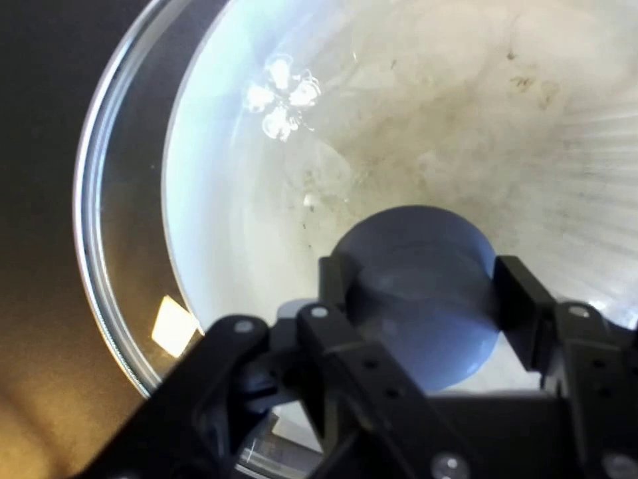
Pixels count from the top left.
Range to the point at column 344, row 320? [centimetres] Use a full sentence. The distance between the lens and the point at column 344, row 320 is 12.1 cm.
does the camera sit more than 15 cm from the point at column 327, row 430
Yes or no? no
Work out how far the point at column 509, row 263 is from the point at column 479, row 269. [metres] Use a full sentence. The Euclidean distance from the point at column 509, row 263 to the point at column 479, row 269 measures 0.010 m.
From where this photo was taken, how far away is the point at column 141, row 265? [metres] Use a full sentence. The point at column 141, row 265 appears at a camera distance of 0.303 m.
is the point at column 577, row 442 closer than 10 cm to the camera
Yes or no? yes
